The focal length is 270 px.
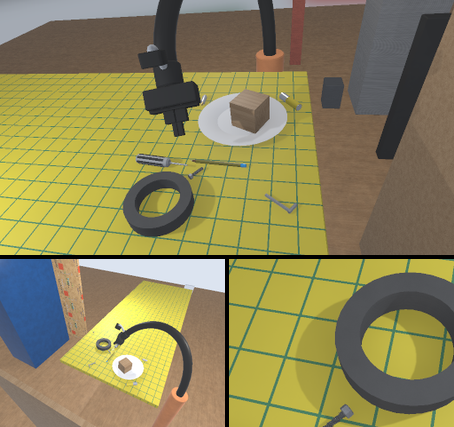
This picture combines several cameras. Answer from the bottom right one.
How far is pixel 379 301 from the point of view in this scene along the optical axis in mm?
222

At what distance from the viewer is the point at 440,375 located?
0.603ft

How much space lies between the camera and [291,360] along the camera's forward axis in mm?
231

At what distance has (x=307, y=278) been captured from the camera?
27.2 cm

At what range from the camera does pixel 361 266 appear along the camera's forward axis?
271 millimetres

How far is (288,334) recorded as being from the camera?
0.244 meters

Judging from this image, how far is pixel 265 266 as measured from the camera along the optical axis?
0.285m

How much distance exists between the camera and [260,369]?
230mm
